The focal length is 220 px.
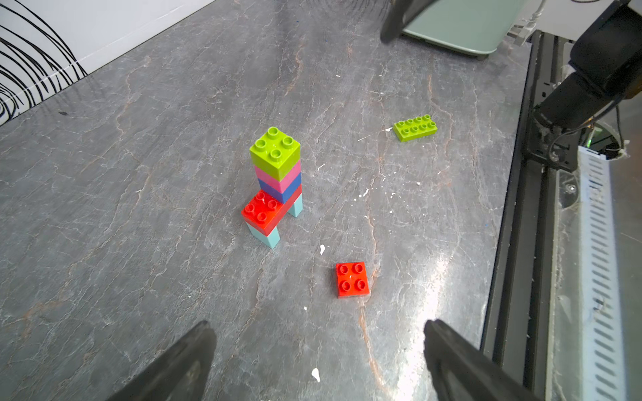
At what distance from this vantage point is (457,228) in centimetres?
29.2

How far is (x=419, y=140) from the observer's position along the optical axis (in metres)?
0.360

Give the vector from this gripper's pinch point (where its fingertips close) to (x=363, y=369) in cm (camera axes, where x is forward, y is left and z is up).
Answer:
(12.3, -4.3, -10.3)

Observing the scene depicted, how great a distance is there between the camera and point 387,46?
48.1cm

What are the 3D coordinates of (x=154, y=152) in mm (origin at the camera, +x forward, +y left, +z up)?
(330, 243, 69)

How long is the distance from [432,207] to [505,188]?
0.392ft

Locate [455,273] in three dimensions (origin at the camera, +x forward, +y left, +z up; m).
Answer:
(0.264, -0.161, -0.079)

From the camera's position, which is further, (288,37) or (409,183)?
(288,37)

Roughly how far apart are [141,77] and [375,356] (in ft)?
1.804

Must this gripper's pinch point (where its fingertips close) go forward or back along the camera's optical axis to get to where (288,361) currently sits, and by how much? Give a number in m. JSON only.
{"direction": "forward", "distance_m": 0.124}

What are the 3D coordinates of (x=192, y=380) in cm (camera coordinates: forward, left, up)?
(8.0, 4.5, -6.0)

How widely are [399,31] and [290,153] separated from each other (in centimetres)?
11.4

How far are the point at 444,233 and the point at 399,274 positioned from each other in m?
0.084

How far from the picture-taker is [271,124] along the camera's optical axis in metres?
0.366

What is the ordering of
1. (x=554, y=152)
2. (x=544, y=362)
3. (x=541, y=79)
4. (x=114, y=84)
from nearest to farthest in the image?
(x=544, y=362) < (x=554, y=152) < (x=114, y=84) < (x=541, y=79)

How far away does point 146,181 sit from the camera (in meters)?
0.308

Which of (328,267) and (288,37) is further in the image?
(288,37)

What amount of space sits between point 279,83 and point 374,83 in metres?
0.179

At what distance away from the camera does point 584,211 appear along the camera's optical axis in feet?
0.990

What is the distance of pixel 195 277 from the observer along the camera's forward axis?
0.252 metres

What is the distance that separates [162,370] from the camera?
6.6 cm

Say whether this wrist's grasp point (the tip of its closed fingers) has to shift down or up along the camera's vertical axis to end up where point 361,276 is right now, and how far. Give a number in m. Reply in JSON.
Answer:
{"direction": "down", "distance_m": 0.024}

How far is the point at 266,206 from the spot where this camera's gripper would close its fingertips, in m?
0.152

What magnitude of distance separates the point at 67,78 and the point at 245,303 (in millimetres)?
529

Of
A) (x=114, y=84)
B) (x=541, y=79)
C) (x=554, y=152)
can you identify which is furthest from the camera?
(x=541, y=79)

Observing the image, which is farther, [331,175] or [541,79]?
[541,79]

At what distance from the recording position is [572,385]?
213 mm
